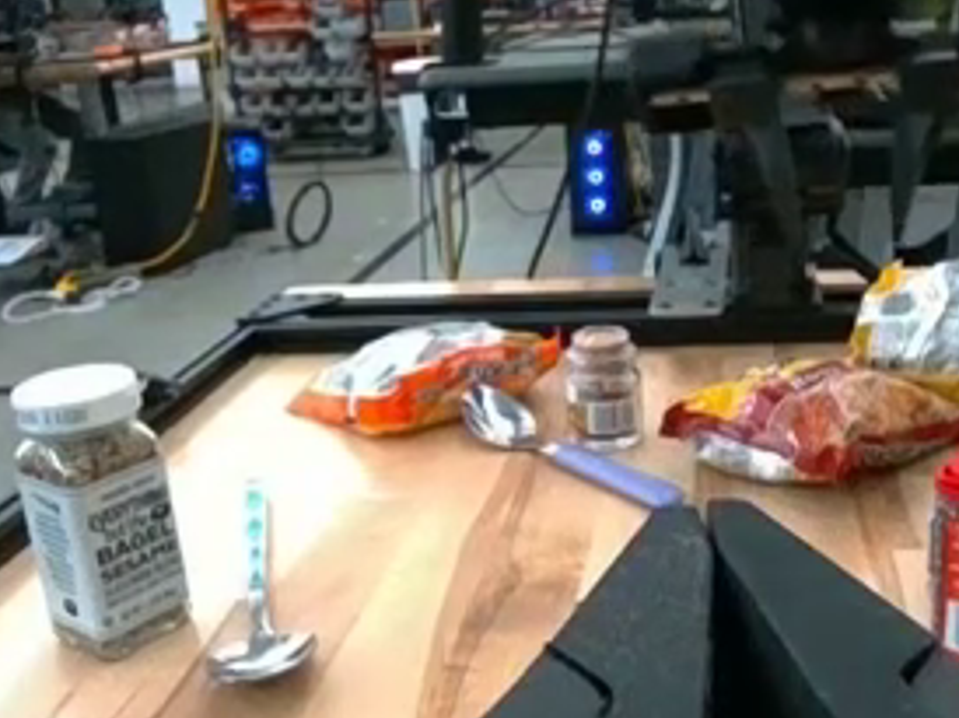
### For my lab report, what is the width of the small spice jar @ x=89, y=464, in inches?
around 2.2 inches

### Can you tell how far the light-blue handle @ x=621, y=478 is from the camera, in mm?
around 564 millimeters

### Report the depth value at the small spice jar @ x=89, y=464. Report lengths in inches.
around 16.8 inches

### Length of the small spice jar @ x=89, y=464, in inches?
around 4.5 inches

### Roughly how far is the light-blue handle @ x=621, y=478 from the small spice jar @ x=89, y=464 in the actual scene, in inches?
around 9.7 inches

